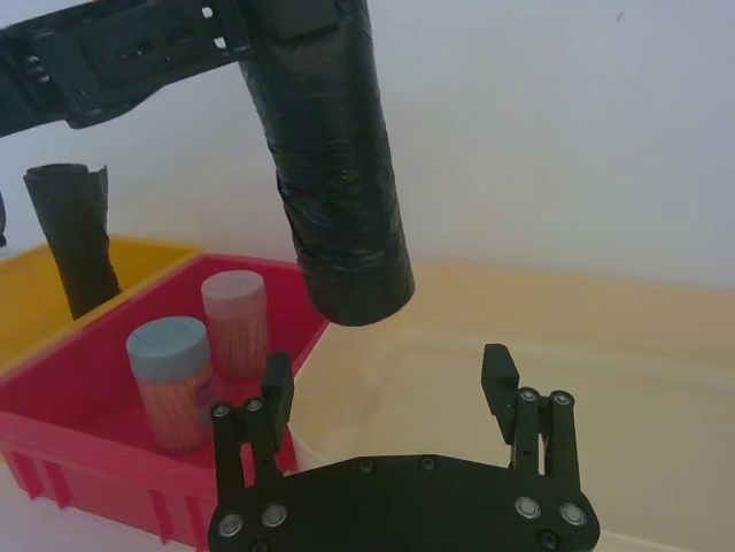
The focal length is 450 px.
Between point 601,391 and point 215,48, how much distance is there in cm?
37.1

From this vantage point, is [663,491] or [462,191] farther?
[462,191]

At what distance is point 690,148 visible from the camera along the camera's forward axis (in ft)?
1.093

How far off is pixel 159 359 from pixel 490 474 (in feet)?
0.764

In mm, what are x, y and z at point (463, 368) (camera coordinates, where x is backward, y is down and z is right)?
(-404, 83, 84)

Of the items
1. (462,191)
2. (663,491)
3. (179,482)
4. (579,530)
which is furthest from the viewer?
(462,191)

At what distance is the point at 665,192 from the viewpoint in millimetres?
348

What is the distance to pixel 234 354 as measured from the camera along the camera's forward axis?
0.369 meters

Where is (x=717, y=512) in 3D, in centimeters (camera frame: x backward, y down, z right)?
(-27.3, 14.4, 21.1)

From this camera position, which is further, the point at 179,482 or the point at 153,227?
the point at 153,227

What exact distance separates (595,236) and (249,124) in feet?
1.059

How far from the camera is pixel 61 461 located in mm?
227

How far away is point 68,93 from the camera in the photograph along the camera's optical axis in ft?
0.362

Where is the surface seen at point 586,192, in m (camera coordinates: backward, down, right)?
(-0.362, -0.067, 0.175)

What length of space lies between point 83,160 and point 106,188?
140mm

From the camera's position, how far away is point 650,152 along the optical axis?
340mm

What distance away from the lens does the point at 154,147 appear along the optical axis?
1.550ft

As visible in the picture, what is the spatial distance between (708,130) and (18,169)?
2.323 ft

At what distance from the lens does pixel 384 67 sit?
0.361 m

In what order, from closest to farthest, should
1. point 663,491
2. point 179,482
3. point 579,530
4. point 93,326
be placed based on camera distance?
point 579,530 → point 179,482 → point 663,491 → point 93,326

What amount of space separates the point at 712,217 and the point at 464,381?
234 mm

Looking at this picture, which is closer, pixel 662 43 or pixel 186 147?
pixel 662 43

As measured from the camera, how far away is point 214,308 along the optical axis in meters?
0.350
